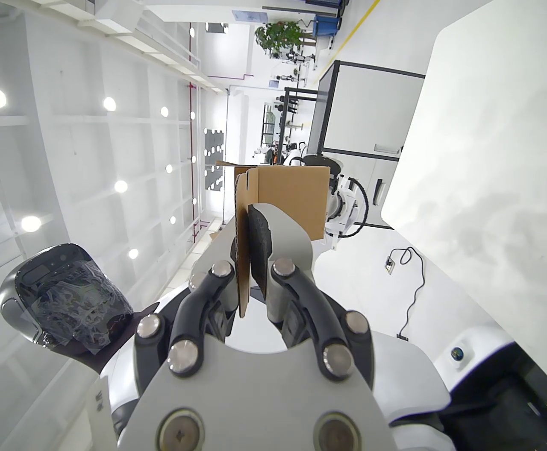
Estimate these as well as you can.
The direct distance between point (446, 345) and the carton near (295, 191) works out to 1.54 m.
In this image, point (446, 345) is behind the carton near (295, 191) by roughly 0.90 m.
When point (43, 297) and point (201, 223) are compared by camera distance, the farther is point (201, 223).
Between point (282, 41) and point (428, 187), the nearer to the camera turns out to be point (428, 187).
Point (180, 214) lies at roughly 6.66 m from the camera.
